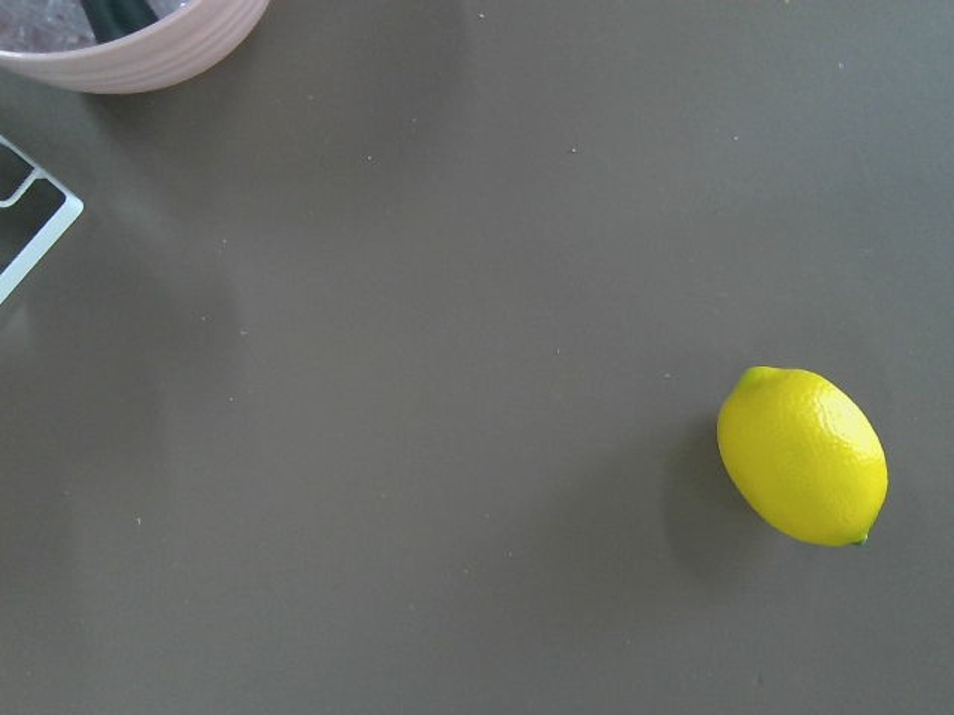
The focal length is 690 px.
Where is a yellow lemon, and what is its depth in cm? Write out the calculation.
Location: (802, 455)
Endpoints: (764, 517), (846, 395)
Size in pixels = √((846 − 764)² + (517 − 395)²) = 147 px
True size ≈ 6.8 cm
Depth = focal length × true size / size in pixels = 690 × 6.8 / 147 = 31.9 cm
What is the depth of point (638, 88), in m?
0.386
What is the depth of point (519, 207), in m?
0.379
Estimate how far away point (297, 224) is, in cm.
38.0
